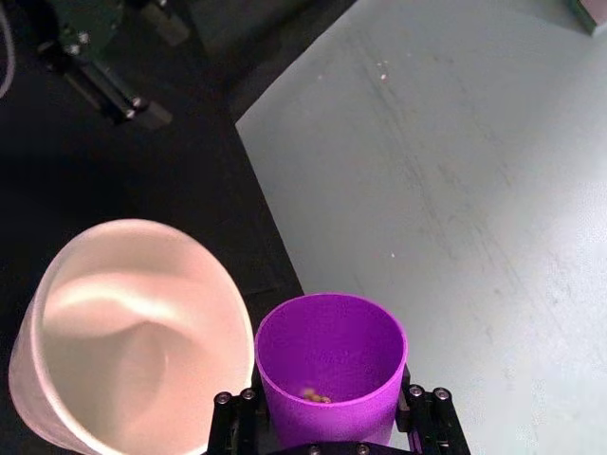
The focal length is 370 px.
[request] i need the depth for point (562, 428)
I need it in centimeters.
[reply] 58.6 centimeters
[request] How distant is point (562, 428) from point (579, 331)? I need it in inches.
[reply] 6.3 inches
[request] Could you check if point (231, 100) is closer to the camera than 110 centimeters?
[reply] yes
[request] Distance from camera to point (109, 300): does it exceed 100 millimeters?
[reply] yes
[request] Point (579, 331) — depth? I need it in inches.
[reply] 22.7 inches
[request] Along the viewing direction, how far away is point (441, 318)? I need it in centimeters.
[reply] 67.7 centimeters
